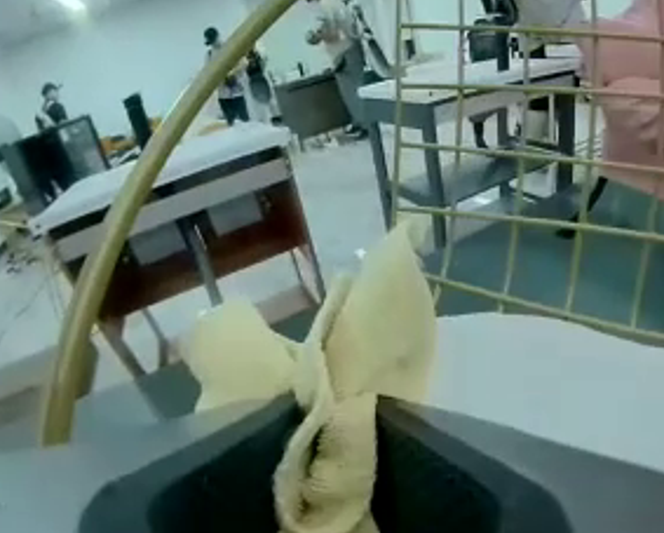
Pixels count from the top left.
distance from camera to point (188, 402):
76 centimetres.
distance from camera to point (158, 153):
16 centimetres.
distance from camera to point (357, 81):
332 centimetres.
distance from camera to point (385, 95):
100 centimetres.
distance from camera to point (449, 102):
85 centimetres.
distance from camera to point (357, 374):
10 centimetres.
